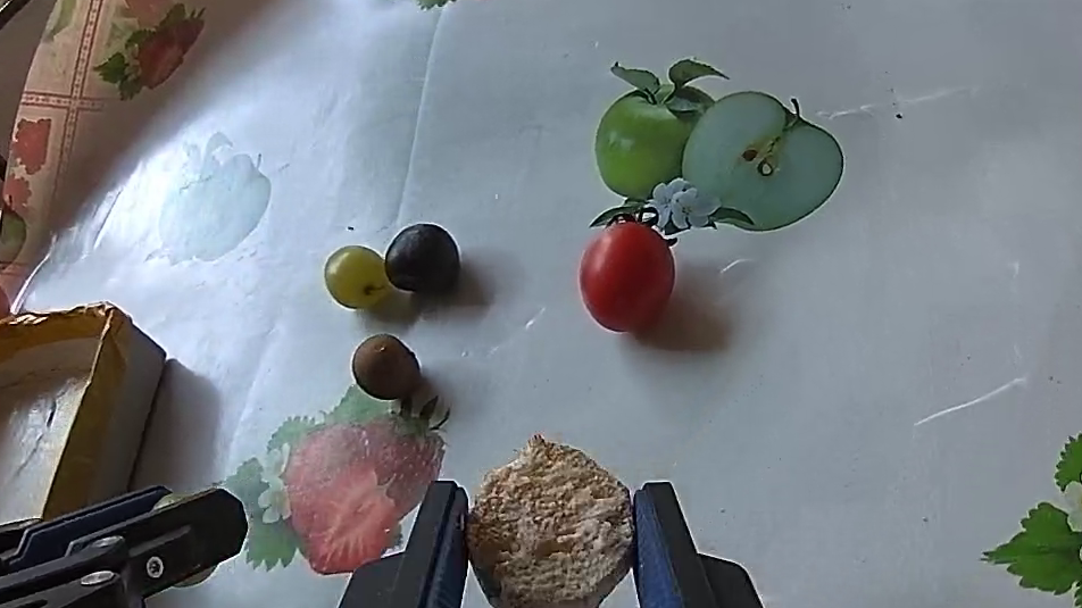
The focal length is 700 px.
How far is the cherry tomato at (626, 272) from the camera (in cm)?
21.2
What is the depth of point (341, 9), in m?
0.355
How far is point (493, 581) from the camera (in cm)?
11.2
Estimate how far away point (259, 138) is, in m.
0.340
